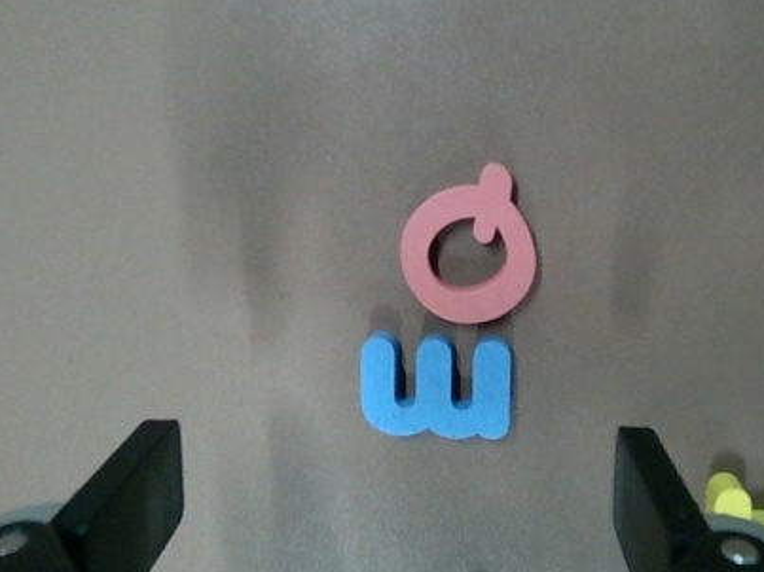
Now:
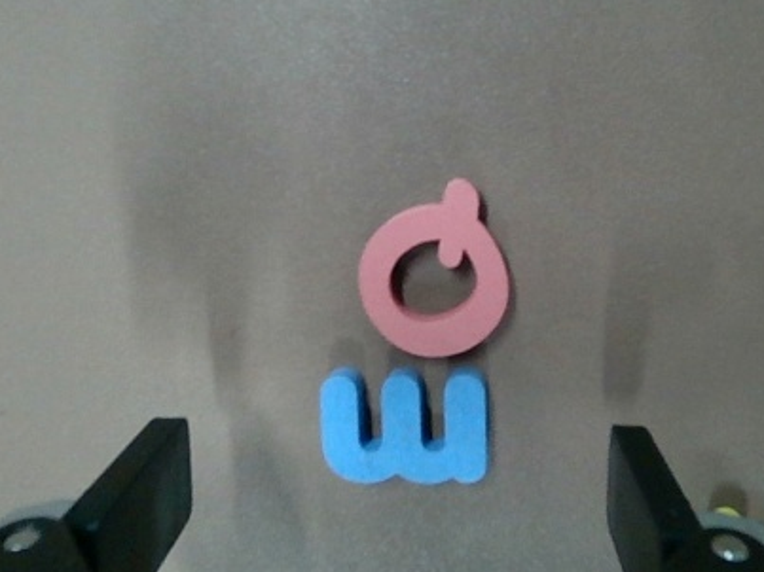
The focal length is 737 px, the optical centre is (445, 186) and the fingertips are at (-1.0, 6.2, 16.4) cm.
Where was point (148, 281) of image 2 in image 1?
[206, 247]
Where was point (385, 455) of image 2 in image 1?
[418, 411]
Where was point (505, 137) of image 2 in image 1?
[537, 127]
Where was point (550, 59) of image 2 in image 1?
[581, 58]
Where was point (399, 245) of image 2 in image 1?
[437, 221]
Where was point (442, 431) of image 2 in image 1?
[470, 391]
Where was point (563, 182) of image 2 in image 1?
[589, 170]
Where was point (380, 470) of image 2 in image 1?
[412, 425]
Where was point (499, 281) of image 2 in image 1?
[527, 257]
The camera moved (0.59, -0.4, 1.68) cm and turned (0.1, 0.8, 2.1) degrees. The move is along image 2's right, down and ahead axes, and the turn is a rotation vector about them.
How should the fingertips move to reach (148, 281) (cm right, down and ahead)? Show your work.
In image 1: (206, 247)
Lens distortion: small
Corrected for the turn = (206, 247) rotated by (-0.1, -0.8, -2.1) degrees = (197, 258)
Shift in x = 197 - 148 = 49 px
Pixels from centre = 197 - 445 = -248 px
Depth = (focal length · move right - pixels from centre · move ahead) / shift = (737 · 0.59 - (-248) · 1.68) / 49 = (434.83 - (-416.64)) / 49 = 851.47 / 49 = 17.4 cm
Right of the camera = (x - centre x) · depth / focal length = (148 - 445) · 17.4 / 737 = -7.0 cm
Down from the camera = (y - centre y) · depth / focal length = (281 - 186) · 17.4 / 737 = 2.2 cm
From the fingertips = (right, down, depth) - fingertips = (-7.0, 2.2, 17.4) - (-1.0, 6.2, 16.4) = (-6.0, -4.0, 1.0) cm
Between the fingers? no
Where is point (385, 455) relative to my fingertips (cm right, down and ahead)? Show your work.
In image 1: (418, 411)
Lens distortion: small
Corrected for the turn = (418, 411) rotated by (-0.1, -0.8, -2.1) degrees = (416, 414)
Shift in y = 414 - 455 = -41 px
Pixels from centre = 414 - 186 = 228 px
Depth = (focal length · move down - pixels from centre · move ahead) / shift = (737 · (-0.4) - 228 · 1.68) / (-41) = (-294.8 - 383.04) / (-41) = -677.84 / (-41) = 16.5 cm
Right of the camera = (x - centre x) · depth / focal length = (385 - 445) · 16.5 / 737 = -1.3 cm
Down from the camera = (y - centre y) · depth / focal length = (455 - 186) · 16.5 / 737 = 6.0 cm
From the fingertips = (right, down, depth) - fingertips = (-1.3, 6.0, 16.5) - (-1.0, 6.2, 16.4) = (-0.3, -0.2, 0.1) cm
Between the fingers? yes
